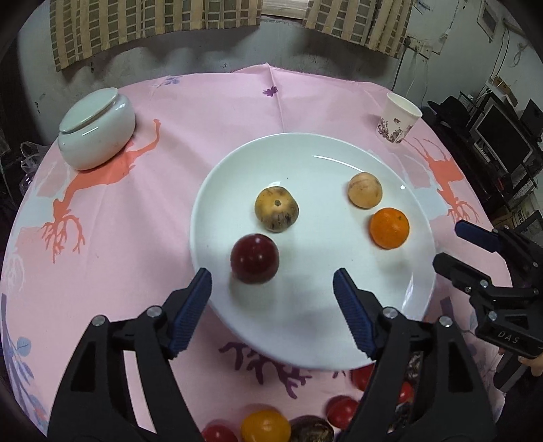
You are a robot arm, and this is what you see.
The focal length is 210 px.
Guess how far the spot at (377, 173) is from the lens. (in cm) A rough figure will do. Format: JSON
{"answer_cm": 24}
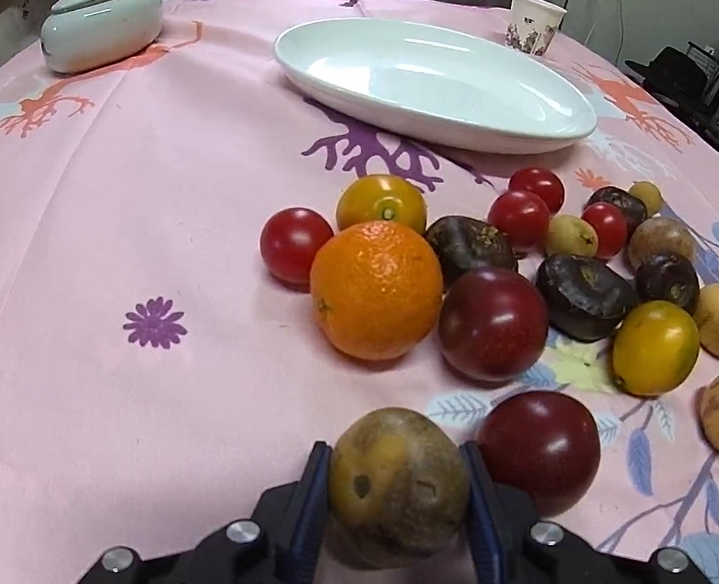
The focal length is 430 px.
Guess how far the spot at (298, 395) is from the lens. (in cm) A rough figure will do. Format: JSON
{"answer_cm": 14}
